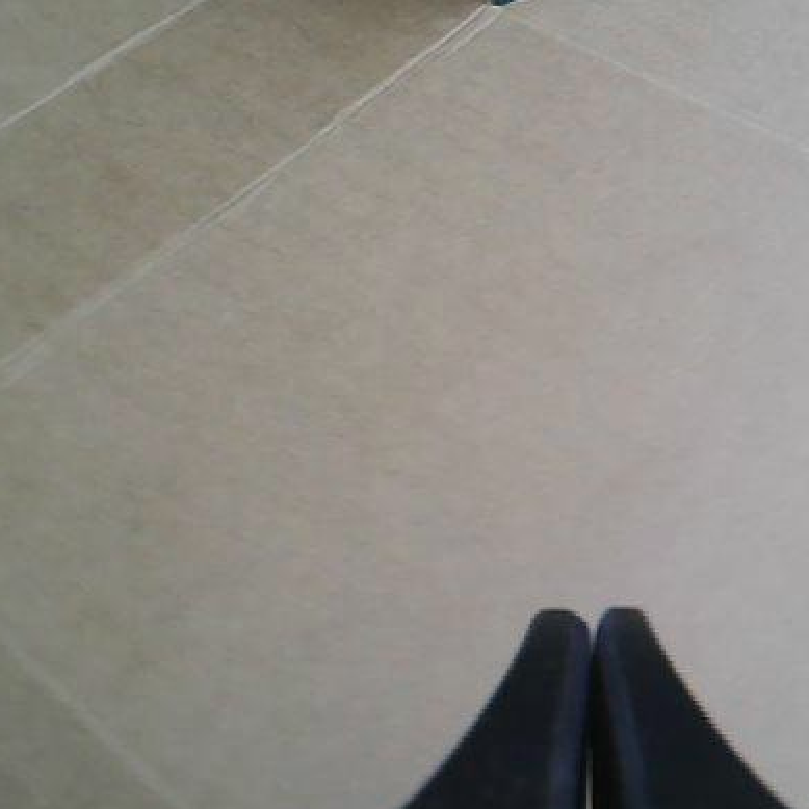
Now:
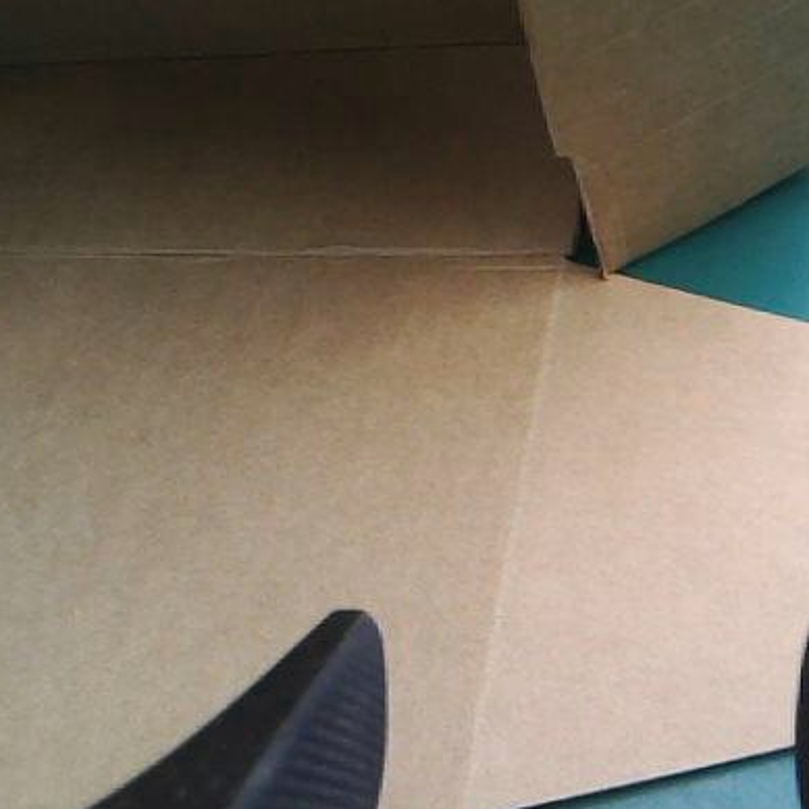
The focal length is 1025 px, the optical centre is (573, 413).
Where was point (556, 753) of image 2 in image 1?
hidden
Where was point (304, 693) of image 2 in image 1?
on the gripper
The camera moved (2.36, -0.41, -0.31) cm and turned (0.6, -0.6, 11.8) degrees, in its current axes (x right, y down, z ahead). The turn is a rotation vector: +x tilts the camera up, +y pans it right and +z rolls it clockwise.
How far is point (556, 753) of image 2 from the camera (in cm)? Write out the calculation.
Match in image 1: hidden, so can't triangulate
Depth ≈ 24.7 cm
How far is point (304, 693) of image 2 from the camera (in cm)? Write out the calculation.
Match in image 1: it moves with the camera, so can't triangulate
Depth ≈ 9.6 cm
